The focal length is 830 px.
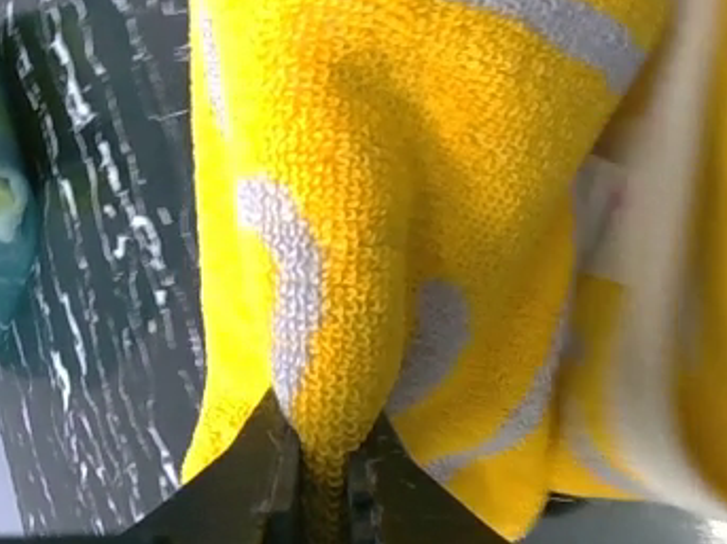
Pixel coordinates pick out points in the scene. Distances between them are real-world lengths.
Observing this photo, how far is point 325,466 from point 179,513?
2.8 centimetres

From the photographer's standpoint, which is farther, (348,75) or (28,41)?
(28,41)

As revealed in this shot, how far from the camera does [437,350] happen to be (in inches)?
5.38

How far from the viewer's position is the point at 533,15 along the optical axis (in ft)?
0.393

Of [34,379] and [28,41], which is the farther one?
[34,379]

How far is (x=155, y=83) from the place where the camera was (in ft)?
1.142

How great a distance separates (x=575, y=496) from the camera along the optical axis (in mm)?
174

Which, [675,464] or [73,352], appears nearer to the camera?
[675,464]

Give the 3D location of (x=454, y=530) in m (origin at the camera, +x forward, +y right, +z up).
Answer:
(0.083, 0.009, -0.026)

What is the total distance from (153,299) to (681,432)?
278 millimetres

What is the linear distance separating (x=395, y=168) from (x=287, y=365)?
31 millimetres

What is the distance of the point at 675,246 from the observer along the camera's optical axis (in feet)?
0.486

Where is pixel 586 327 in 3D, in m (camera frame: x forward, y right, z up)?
(0.161, 0.043, -0.011)

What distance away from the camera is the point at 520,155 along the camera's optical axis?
12.6 centimetres

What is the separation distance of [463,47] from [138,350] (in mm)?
320

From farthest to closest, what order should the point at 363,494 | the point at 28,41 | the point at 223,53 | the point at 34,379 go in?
1. the point at 34,379
2. the point at 28,41
3. the point at 223,53
4. the point at 363,494

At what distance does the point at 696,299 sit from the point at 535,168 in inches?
1.80

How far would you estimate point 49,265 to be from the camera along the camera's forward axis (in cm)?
51.5

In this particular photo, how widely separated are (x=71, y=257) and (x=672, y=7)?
0.404m

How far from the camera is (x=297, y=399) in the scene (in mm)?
111

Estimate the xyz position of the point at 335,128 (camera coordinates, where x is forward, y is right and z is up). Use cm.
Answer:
(11.1, -0.4, 1.9)

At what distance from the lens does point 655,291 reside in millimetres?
151

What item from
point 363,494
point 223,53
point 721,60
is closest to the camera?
point 363,494
